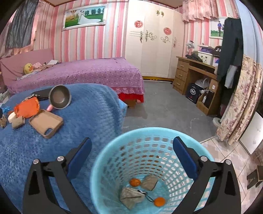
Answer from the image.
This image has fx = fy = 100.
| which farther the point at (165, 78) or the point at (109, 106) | The point at (165, 78). |
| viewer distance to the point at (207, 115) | 122.3 centimetres. |
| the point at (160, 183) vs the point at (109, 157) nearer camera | The point at (109, 157). |
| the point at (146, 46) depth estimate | 204.4 centimetres. |
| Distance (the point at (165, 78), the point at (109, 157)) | 268.5 centimetres. |
